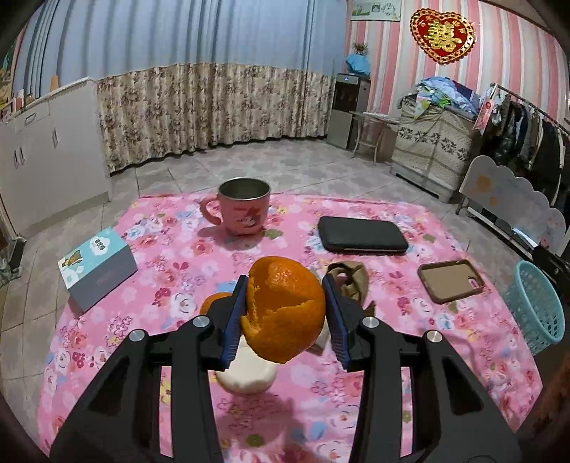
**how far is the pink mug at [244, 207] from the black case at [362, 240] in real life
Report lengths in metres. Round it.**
It's about 0.19 m.

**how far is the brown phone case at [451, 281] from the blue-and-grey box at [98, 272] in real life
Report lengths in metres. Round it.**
It's about 0.51 m.

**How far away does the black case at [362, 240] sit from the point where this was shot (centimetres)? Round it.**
The camera is 33 cm from the black case at [362, 240].

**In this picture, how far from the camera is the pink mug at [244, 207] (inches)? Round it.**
I'd estimate 12 in.

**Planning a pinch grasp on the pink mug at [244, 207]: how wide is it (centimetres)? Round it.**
About 10 cm, judging by the image.

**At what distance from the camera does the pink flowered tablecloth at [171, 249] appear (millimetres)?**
I'd say 296 mm.

